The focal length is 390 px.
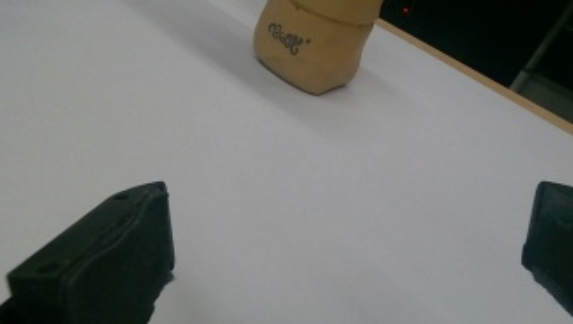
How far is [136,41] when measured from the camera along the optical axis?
0.952 ft

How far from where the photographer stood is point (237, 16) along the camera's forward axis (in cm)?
37.4

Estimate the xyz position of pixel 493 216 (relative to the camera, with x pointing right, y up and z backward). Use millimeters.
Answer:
(130, -34, -231)

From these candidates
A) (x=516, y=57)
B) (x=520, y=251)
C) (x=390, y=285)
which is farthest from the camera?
(x=516, y=57)

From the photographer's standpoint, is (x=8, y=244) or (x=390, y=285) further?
(x=390, y=285)

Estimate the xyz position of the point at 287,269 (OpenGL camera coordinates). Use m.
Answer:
(0.001, -0.047, -0.168)

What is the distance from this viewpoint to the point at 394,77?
357 mm

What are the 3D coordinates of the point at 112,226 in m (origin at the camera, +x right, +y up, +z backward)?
(-0.030, -0.012, -0.070)

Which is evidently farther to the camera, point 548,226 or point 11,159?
point 11,159

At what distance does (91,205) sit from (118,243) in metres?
0.118

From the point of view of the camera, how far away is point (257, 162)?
0.717ft

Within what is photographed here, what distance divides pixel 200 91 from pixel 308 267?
0.475ft

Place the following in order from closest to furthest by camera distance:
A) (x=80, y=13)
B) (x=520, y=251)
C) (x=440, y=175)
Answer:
(x=520, y=251) < (x=440, y=175) < (x=80, y=13)

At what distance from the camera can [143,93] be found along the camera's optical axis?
24.4 centimetres

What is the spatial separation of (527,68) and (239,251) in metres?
1.648

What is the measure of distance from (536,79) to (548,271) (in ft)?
5.611

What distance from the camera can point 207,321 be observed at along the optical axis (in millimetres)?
144

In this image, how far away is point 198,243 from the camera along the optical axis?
170 mm

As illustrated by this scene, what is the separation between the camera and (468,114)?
0.336 metres

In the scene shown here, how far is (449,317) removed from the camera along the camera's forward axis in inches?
6.57

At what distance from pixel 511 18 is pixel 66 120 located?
5.527 feet

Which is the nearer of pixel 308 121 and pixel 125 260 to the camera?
pixel 125 260

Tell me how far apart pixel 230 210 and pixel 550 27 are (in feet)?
5.297
